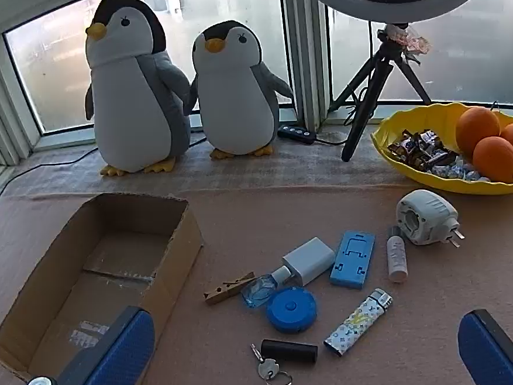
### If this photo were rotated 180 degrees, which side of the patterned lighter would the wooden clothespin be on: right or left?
Right

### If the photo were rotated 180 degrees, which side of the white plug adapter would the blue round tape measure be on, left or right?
Right

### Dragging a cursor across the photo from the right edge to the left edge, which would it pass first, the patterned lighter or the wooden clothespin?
The patterned lighter

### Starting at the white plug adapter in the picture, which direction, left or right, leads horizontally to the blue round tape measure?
Left

